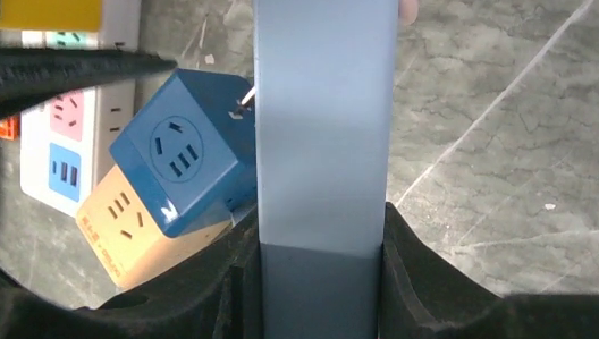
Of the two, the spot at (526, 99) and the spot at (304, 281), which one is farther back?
The spot at (526, 99), I'd say.
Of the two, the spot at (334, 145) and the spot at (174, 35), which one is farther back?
The spot at (174, 35), I'd say.
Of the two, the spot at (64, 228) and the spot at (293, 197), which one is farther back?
The spot at (64, 228), I'd say.
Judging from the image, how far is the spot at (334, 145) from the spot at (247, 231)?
Around 3.1 cm.
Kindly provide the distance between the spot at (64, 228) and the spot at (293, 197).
It's about 36.0 cm.
